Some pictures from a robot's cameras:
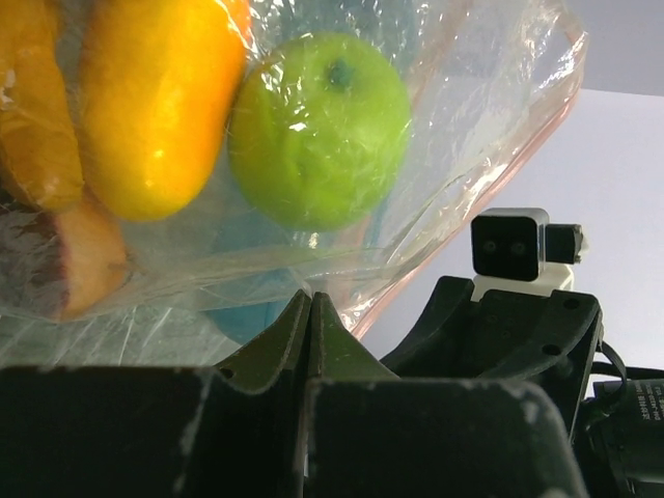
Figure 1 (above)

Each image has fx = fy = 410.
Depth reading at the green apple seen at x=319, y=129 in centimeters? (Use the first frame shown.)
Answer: 11.0 cm.
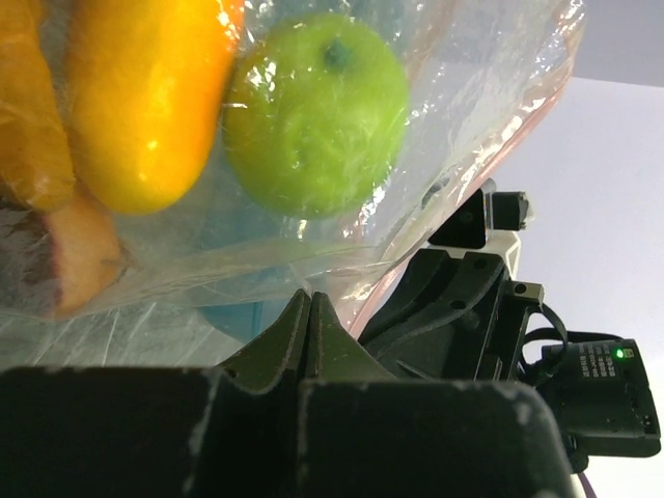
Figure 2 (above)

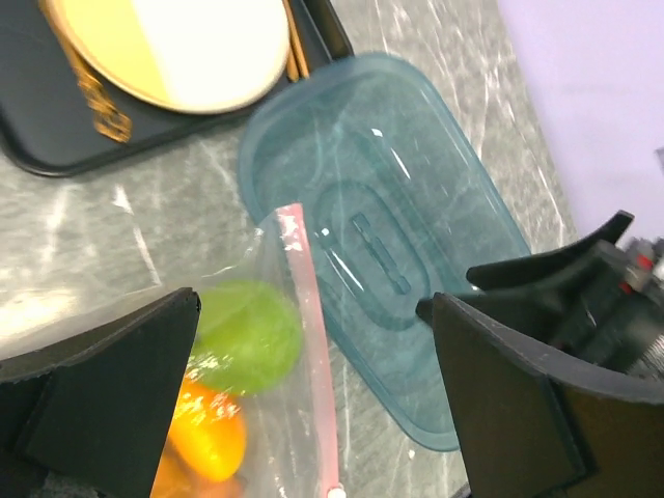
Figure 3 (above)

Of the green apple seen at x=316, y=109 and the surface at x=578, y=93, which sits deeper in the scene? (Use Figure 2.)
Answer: The surface at x=578, y=93.
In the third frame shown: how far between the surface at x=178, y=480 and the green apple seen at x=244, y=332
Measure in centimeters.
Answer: 11.9 cm.
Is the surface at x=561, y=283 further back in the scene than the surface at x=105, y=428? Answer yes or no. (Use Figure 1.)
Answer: Yes.
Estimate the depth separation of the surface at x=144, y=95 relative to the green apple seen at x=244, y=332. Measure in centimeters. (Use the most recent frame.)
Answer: 9.1 cm.
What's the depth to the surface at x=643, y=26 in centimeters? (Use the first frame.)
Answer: 61.3 cm.
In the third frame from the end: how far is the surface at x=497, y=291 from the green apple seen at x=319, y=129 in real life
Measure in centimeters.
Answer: 16.3 cm.
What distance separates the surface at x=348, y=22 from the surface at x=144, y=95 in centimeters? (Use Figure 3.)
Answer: 26.4 cm.
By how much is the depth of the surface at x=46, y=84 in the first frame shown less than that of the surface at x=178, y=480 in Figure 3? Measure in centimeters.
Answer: 16.2 cm.
